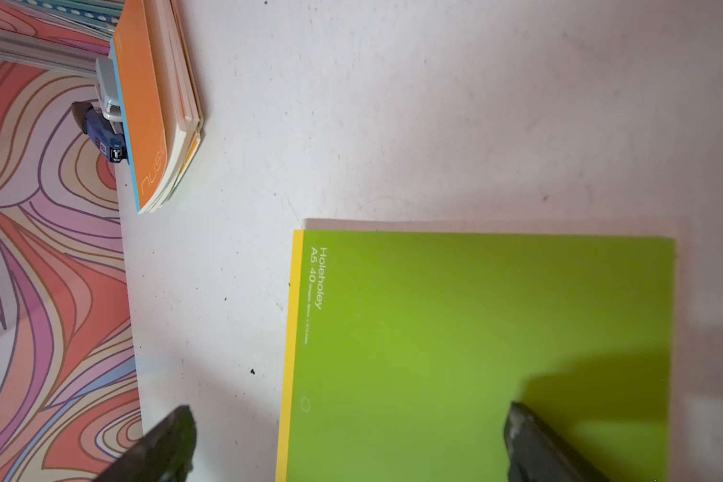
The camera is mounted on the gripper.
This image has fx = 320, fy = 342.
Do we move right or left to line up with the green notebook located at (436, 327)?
Right

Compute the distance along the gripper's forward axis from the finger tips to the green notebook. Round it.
Approx. 3 centimeters

